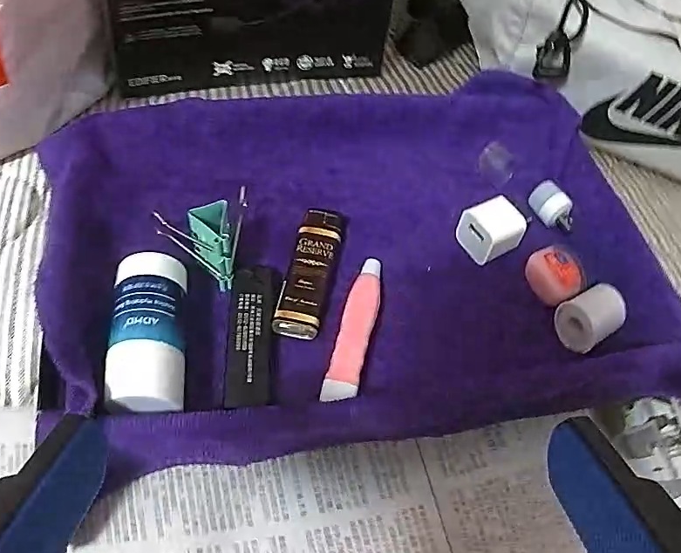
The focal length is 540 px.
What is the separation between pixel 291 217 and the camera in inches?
12.29

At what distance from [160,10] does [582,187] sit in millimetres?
313

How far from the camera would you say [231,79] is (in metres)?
0.386

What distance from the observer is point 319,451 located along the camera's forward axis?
0.239 m

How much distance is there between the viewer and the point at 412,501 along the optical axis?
22.9 cm

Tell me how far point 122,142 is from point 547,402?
0.285 m

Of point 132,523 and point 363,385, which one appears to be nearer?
point 132,523

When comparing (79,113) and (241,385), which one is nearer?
(241,385)

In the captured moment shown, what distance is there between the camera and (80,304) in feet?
0.788

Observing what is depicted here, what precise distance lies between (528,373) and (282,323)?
0.394ft

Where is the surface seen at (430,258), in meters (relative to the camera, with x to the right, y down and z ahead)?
(0.052, -0.010, 0.305)

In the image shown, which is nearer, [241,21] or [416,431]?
[416,431]

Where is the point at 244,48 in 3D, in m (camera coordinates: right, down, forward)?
(-0.071, -0.169, 0.367)

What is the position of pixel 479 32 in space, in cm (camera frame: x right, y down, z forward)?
(11.6, -20.1, 40.1)

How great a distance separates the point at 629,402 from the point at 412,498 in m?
0.140

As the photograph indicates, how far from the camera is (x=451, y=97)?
0.348 metres

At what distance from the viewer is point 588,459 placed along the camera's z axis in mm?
93

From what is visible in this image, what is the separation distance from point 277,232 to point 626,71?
270 mm

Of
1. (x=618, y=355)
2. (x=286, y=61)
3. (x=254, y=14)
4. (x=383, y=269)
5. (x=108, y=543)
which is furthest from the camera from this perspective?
(x=286, y=61)

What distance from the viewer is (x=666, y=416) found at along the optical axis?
0.263 metres

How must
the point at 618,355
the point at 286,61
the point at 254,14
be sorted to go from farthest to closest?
the point at 286,61
the point at 254,14
the point at 618,355

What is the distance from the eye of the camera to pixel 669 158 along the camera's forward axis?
1.199ft

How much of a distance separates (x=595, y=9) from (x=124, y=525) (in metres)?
0.417
